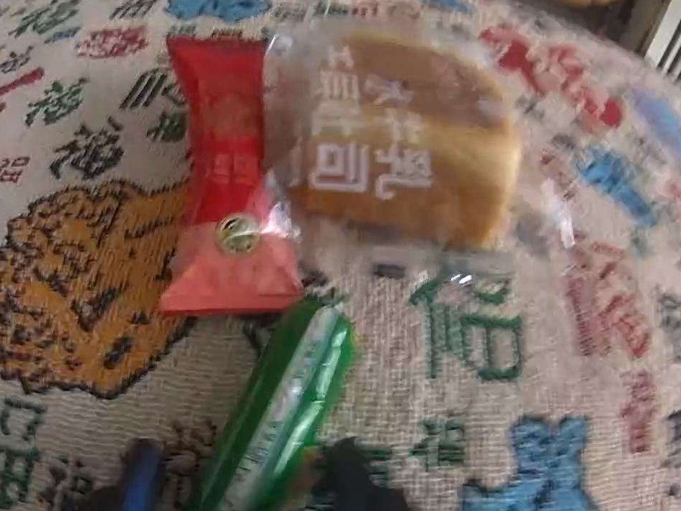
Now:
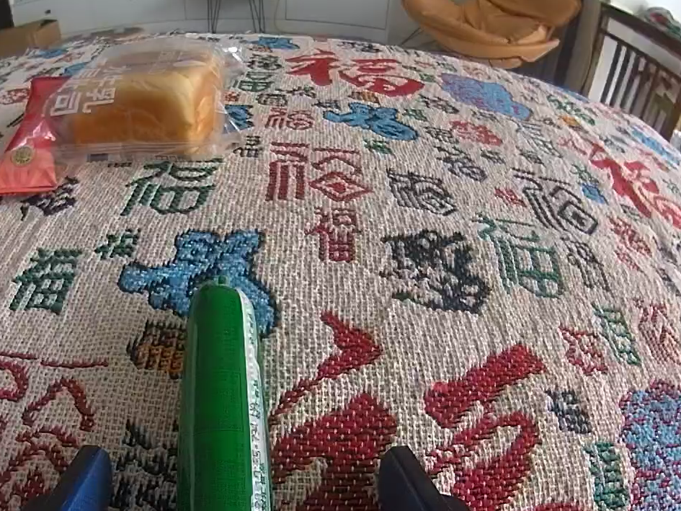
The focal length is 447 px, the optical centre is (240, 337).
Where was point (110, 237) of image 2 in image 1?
[429, 426]
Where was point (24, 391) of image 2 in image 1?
out of view
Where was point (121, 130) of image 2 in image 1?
[426, 226]
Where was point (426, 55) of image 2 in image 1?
[591, 41]
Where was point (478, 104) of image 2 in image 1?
[671, 143]
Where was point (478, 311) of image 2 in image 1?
out of view
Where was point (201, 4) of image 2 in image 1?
out of view
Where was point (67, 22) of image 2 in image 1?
out of view
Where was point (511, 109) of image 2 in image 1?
out of view
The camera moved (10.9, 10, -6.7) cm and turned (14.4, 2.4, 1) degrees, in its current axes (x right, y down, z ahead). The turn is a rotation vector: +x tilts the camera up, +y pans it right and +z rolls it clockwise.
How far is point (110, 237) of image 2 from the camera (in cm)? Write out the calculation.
Same point in image 1: (429, 426)
Lens distortion: too large to triangulate
Depth by eye ≈ 18.4 cm
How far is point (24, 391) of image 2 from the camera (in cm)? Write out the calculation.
Same point in image 1: out of view, so can't triangulate
Depth by eye ≈ 13.6 cm
